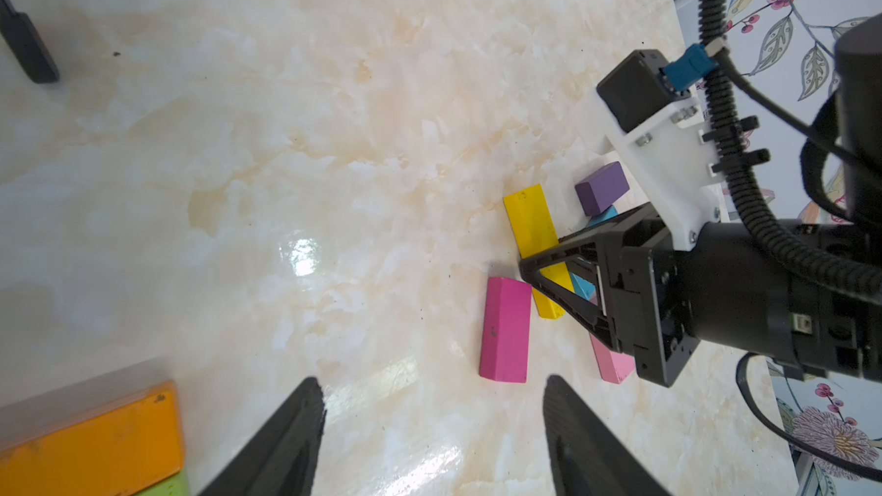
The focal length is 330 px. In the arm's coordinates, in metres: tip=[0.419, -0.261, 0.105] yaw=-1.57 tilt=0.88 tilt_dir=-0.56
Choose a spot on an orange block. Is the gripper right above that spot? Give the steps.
Orange block: at (75, 436)
Going straight down, the gripper lands at: (340, 352)
Offset right in the picture ≈ -0.091 m
Offset up in the picture ≈ -0.016 m
Picture right, in the arm's axes = (cos(yaw), sin(yaw)) = (cos(-1.57), sin(-1.57)) = (0.001, -1.000)
Picture up, in the arm's axes = (-sin(yaw), cos(yaw)) = (1.000, 0.001)
Move = offset right × picture right + offset up × picture up = -0.091 × (0.001, -1.000) + (-0.016) × (1.000, 0.001) = (-0.016, 0.091) m
New position = tip + move = (0.419, -0.261) + (-0.016, 0.091) = (0.403, -0.170) m
Length of the move = √((-0.016)² + 0.091²) = 0.092 m
Lined up (within 0.02 m)? 0.092 ≥ 0.02, so no
